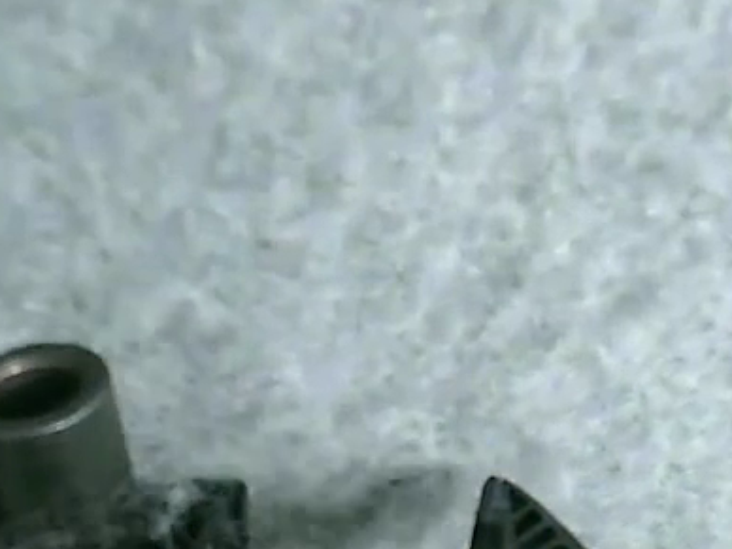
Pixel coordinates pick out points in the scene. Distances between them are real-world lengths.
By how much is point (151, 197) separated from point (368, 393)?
4.4 centimetres

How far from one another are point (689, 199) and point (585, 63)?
0.027m

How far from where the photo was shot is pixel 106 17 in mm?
95

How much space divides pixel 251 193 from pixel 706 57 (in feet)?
0.198

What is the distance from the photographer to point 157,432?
120 mm

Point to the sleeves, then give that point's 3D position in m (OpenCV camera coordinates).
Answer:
(42, 410), at (-0.043, 0.018, 0.109)

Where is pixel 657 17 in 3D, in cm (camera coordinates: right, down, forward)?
(3.6, -3.1, 11.1)

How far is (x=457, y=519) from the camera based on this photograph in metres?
0.142

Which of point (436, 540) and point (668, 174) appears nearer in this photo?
point (668, 174)

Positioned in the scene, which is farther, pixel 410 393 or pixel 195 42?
pixel 410 393

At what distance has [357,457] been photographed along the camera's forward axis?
0.430ft

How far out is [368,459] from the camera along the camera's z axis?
0.132 m

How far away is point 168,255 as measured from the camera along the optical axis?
10.9cm

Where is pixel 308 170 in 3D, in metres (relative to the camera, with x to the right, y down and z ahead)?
(-0.007, -0.013, 0.109)

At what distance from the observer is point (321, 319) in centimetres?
11.9

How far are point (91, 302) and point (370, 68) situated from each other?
46 millimetres

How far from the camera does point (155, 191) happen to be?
10.5 cm
